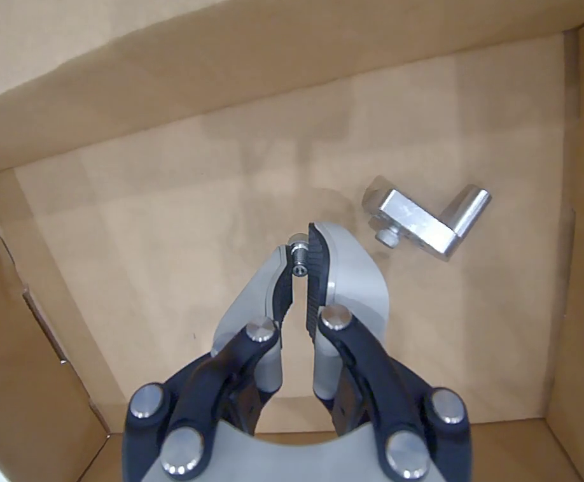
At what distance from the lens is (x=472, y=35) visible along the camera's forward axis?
0.104m

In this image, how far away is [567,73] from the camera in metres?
0.115

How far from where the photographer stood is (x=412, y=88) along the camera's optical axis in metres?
0.125

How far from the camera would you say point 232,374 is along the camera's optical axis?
0.076 meters

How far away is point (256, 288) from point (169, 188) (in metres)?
0.081

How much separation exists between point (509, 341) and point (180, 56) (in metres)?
0.193

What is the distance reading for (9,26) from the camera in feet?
0.253

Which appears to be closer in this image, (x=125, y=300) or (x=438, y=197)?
(x=438, y=197)

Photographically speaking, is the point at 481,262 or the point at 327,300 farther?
the point at 481,262

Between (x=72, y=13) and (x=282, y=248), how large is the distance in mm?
96

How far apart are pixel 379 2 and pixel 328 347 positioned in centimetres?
9.2

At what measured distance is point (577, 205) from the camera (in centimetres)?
12.8

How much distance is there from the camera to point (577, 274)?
13.3cm

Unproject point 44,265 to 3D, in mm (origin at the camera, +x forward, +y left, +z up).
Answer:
(178, 149, -15)

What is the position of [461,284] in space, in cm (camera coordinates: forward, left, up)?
(14.9, -8.5, -2.1)

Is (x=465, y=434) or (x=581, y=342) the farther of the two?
(x=581, y=342)

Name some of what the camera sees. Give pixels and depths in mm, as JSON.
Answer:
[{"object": "small silver bolt", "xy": [298, 253], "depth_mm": 125}, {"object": "shiny metal bracket", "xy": [427, 221], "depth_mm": 118}]

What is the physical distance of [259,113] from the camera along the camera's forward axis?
0.135 m
